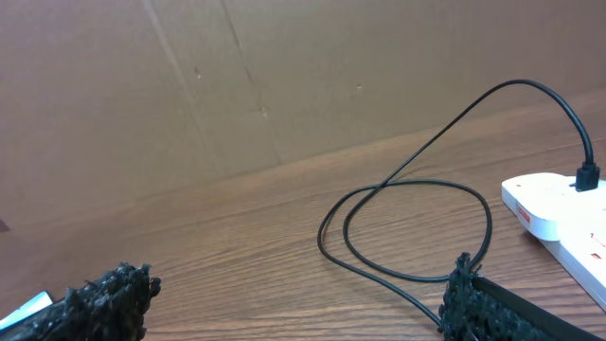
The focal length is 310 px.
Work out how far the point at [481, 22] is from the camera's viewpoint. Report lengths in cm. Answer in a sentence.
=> The z-distance from the camera to the point at [481, 22] is 50.5 centimeters.
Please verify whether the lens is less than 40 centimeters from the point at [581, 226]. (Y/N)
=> Y
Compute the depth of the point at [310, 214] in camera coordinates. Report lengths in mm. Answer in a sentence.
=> From the viewpoint of this photo, the point at [310, 214] is 459 millimeters away.
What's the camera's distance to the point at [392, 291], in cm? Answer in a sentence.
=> Looking through the camera, the point at [392, 291] is about 29.9 centimeters away.
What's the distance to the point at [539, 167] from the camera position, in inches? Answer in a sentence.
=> In this image, the depth of the point at [539, 167] is roughly 15.3 inches.
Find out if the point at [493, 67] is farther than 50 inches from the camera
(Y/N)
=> N
